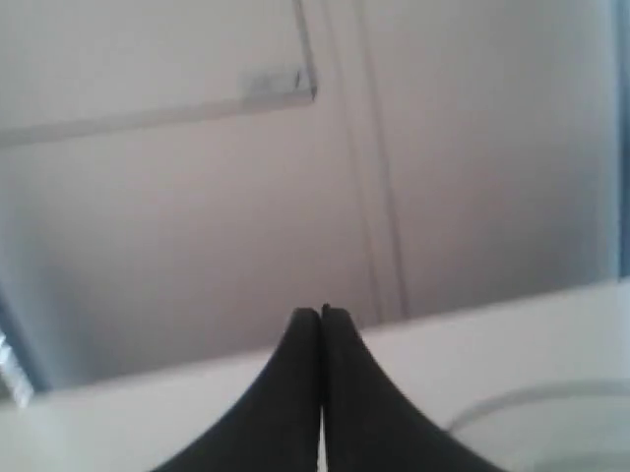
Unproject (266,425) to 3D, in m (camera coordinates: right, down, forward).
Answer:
(-0.007, 0.030, 0.070)

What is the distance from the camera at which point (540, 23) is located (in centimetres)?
78.4

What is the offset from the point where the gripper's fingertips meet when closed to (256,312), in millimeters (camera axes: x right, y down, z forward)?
(-108, 151, 787)

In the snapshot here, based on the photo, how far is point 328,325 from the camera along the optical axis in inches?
4.10

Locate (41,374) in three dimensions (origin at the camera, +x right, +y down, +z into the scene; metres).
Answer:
(-0.502, 0.296, 0.905)

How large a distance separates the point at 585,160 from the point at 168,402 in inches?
31.09

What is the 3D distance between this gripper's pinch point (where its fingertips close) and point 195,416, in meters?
0.521

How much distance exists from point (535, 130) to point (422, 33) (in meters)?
0.266

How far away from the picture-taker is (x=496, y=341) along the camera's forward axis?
633 millimetres

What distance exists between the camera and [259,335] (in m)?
0.922

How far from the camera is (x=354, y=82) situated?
0.784 m

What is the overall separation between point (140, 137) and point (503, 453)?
656 millimetres

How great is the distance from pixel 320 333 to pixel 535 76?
2.756 feet

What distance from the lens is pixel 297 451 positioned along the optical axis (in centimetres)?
6.3

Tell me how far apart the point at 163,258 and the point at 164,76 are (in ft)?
1.014

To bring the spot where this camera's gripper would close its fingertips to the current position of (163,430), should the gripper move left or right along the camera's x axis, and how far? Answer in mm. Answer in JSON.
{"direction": "left", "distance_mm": 173}

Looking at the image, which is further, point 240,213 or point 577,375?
point 240,213

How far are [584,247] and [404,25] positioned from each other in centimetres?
55.0

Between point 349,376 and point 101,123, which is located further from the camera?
point 101,123

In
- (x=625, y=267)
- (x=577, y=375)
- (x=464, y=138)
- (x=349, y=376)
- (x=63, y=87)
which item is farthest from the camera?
(x=625, y=267)

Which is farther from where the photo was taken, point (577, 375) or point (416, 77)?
point (416, 77)

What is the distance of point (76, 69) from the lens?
73.2 cm

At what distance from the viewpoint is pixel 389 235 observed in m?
0.888

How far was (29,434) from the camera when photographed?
0.586 meters

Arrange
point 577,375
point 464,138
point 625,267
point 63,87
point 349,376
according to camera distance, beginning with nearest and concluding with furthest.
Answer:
point 349,376 < point 577,375 < point 63,87 < point 464,138 < point 625,267

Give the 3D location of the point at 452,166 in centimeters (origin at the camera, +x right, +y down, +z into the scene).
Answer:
(24.5, -8.4, 85.5)

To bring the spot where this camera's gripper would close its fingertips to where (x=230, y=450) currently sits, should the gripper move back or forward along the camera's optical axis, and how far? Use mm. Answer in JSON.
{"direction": "back", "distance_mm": 57}
